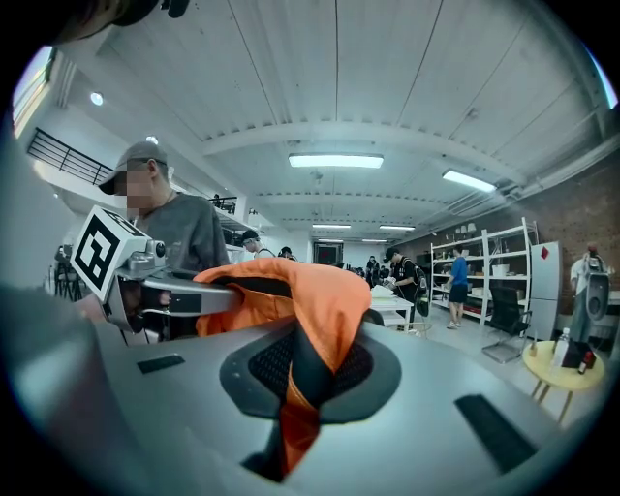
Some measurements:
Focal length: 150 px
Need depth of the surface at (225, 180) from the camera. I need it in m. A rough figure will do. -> approx. 2.43 metres
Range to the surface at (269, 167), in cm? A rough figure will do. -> approx. 243 centimetres
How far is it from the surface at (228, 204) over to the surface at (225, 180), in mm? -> approx. 4351 millimetres
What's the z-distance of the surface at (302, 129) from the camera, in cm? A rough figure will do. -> approx. 148 centimetres
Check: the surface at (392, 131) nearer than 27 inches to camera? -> no
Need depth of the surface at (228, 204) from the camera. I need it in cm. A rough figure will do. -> approx. 609 centimetres
